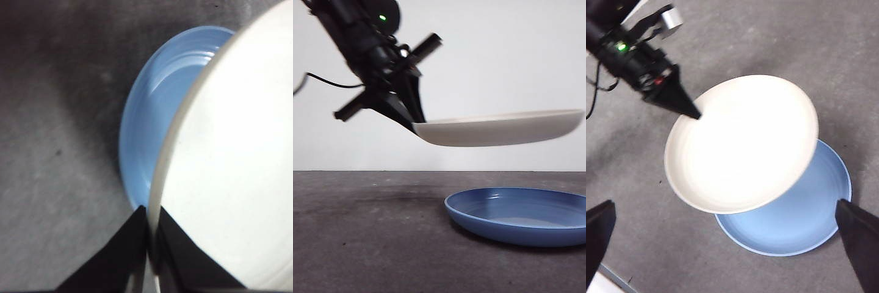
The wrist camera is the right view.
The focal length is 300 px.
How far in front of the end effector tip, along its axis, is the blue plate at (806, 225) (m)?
0.235 metres
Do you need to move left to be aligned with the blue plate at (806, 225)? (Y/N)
N
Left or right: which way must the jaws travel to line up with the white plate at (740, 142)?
right
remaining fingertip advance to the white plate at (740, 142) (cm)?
25.7 centimetres
